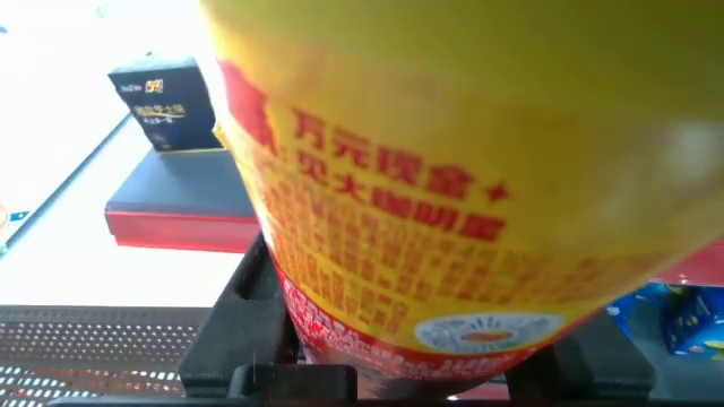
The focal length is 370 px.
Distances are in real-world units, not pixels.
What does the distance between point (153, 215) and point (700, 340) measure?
0.771 metres

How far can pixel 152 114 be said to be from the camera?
0.403 m

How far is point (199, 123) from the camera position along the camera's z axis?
1.335ft

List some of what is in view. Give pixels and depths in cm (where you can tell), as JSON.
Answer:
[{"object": "chip can", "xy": [454, 193]}, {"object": "dark box", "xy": [164, 102], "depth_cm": 39.0}]

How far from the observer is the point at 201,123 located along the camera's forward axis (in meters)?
0.406

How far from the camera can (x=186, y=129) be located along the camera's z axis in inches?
16.31

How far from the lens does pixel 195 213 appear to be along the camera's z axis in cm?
37.5

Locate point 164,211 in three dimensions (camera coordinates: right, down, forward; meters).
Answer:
(-0.202, 0.001, 0.381)

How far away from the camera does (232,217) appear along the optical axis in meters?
0.366

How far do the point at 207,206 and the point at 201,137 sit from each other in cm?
9.3

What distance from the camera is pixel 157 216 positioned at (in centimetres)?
38.1

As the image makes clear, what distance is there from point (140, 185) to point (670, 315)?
0.806 metres

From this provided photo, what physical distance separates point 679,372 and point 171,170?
803 millimetres

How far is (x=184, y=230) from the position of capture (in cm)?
37.9

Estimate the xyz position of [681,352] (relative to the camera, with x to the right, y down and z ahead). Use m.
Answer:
(0.509, 0.225, 0.597)
